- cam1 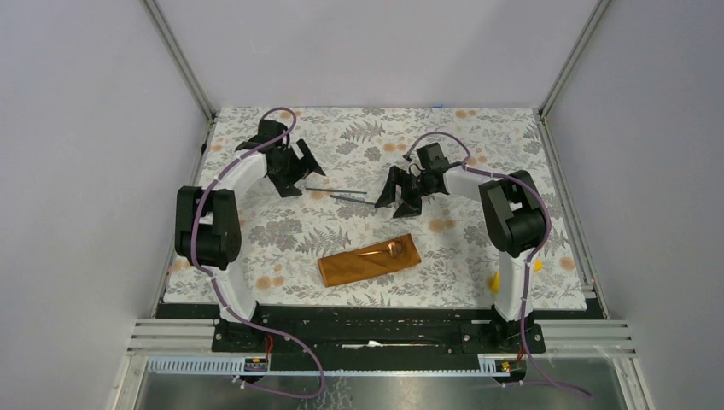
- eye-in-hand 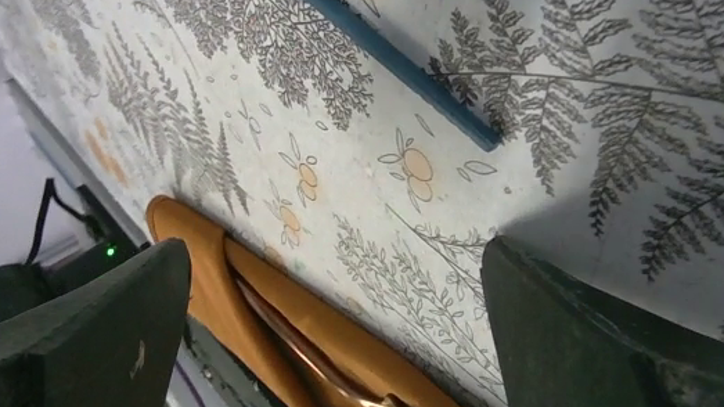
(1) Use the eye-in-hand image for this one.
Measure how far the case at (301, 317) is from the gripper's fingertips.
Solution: Around 0.115 m to the case at (301, 317).
